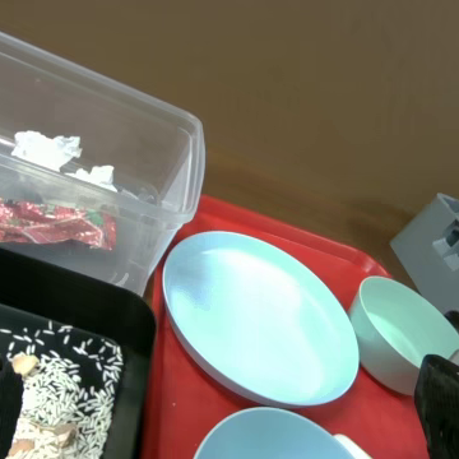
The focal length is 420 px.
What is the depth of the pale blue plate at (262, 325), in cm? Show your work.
Physical size: about 18.1 cm
Opposite edges: (180, 243), (335, 398)
Apparent size = sqrt((335 - 180)^2 + (398 - 243)^2) = 219 px
Depth = focal length * physical size / apparent size = 420 * 18.1 / 219 = 34.7 cm
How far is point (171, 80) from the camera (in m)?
0.550
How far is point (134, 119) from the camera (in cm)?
39.1
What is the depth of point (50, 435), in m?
0.220
